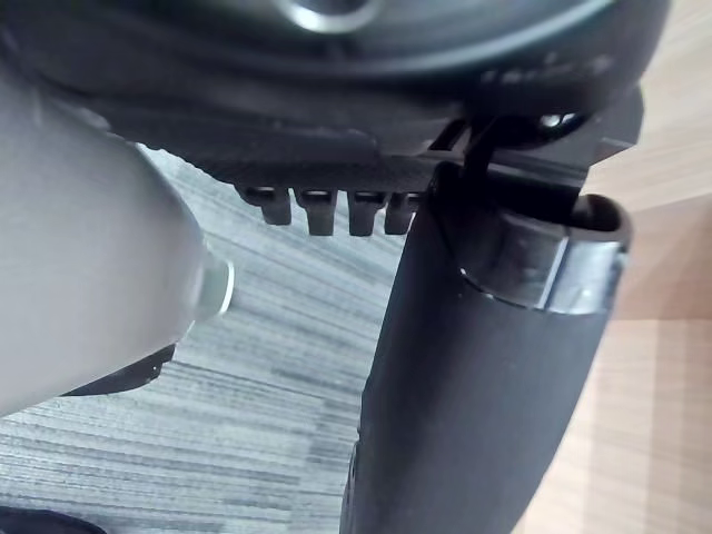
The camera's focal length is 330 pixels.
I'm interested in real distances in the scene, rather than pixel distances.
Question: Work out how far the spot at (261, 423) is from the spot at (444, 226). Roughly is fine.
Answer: 536 mm

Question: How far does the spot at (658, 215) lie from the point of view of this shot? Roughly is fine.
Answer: 362 mm

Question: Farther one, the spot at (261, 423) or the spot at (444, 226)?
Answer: the spot at (261, 423)

